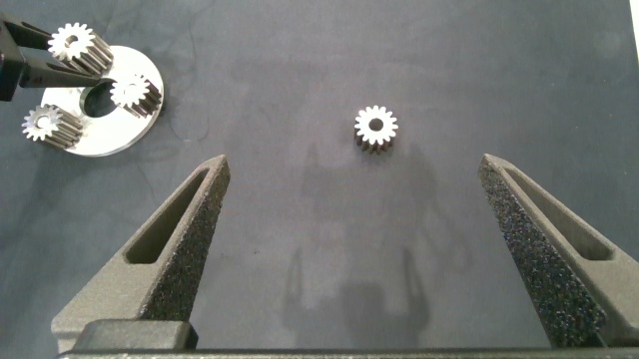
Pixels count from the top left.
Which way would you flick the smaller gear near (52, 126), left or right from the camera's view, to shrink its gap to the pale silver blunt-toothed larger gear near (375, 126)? Right.
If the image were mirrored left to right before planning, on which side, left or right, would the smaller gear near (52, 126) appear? Right.
